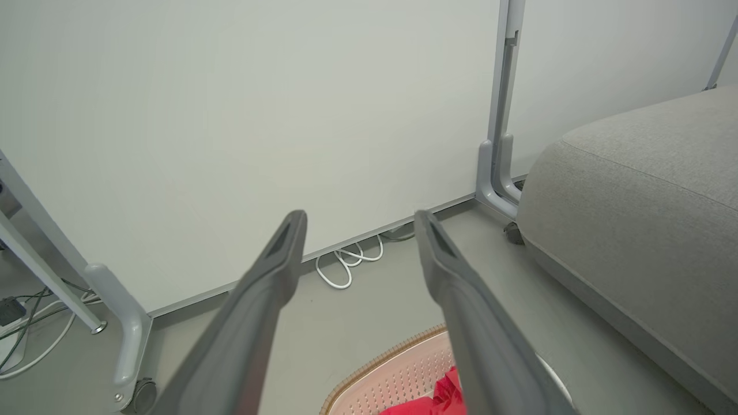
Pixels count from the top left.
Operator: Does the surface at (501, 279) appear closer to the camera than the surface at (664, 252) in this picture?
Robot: nope
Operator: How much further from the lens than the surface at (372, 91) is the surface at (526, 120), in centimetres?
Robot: 21.2
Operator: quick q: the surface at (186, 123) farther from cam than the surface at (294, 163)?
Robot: nope
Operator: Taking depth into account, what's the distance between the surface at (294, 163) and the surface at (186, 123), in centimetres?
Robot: 20.4
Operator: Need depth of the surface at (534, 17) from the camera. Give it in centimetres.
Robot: 65.0
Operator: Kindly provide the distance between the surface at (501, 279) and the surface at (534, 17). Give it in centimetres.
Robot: 63.0
